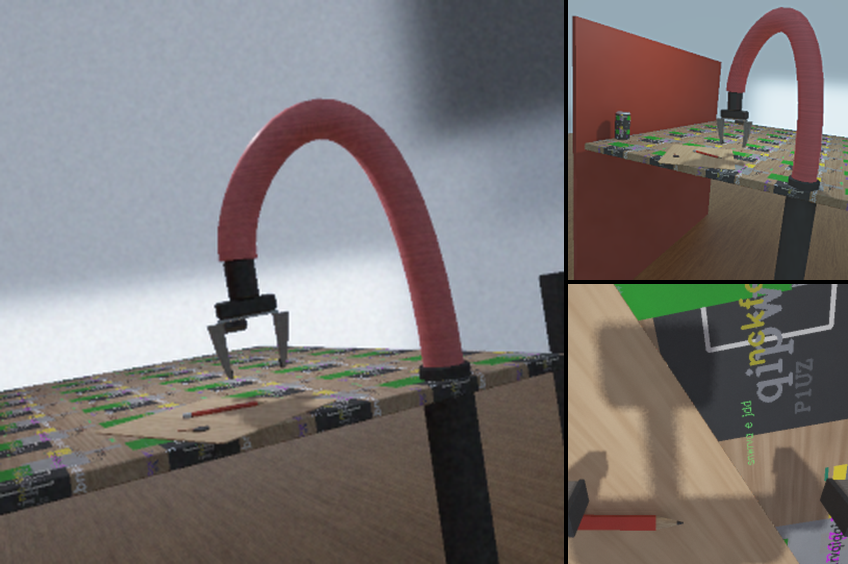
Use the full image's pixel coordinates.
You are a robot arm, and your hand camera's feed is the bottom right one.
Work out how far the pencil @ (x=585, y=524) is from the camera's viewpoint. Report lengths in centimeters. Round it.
about 15 cm
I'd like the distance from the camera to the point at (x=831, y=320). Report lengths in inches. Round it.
about 5 in
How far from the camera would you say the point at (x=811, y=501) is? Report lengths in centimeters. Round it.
about 18 cm
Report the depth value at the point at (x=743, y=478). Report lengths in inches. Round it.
about 6 in
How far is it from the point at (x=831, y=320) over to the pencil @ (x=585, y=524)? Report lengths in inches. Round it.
about 7 in
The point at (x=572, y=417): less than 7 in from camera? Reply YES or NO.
YES
